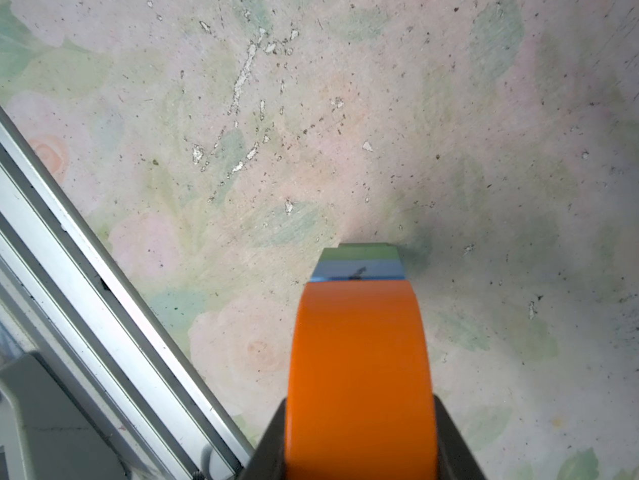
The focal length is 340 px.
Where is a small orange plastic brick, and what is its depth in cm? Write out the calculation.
Location: (359, 436)
Opposite edges: (288, 394), (431, 394)
Apparent size = 431 - 288 = 143 px
Real size: about 3.1 cm
Depth = focal length * real size / apparent size = 340 * 3.1 / 143 = 7.4 cm
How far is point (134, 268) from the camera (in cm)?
23.2
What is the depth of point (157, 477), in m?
0.253
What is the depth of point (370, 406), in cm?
7.1
